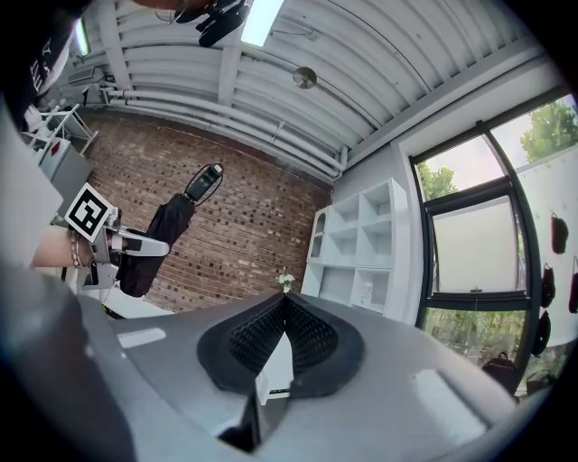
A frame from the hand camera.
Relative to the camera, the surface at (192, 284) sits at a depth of 43.4 inches.
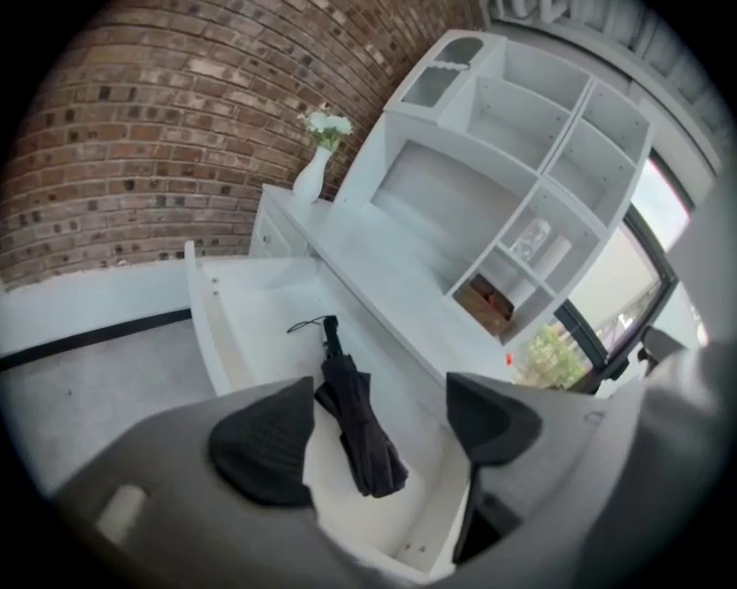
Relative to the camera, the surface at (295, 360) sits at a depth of 11.0 inches.
